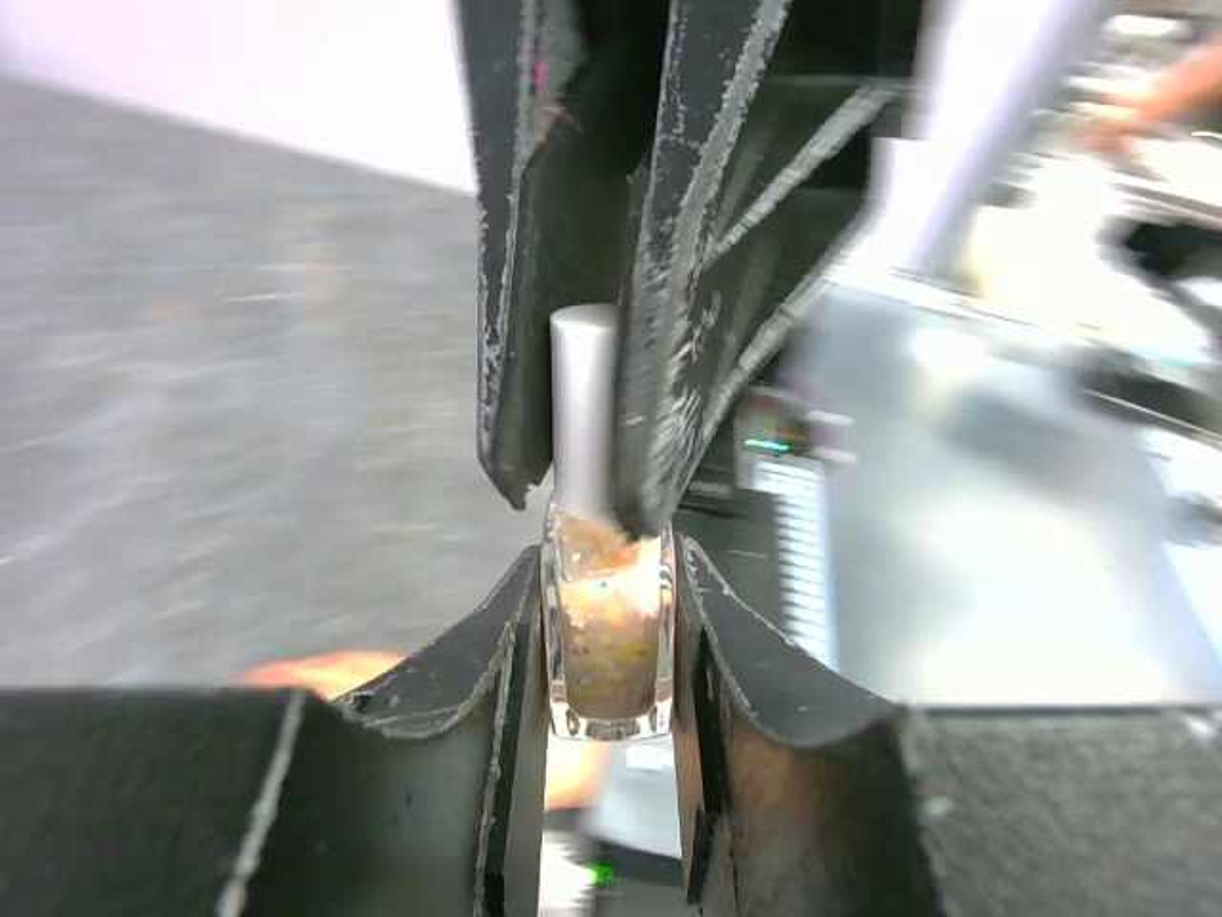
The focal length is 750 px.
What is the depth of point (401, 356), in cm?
57.7
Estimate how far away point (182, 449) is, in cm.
47.7
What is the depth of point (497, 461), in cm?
11.5
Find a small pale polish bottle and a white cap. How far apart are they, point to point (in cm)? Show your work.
Small pale polish bottle: pixel (608, 583), depth ≈ 11.1 cm
White cap: pixel (583, 329), depth ≈ 10.2 cm
Offset across the image ≈ 3.6 cm
Depth offset = 11.1 − 10.2 = 0.9 cm
Distance = √(offset across the image² + depth offset²) = √(3.6² + 0.9²) = 3.7 cm
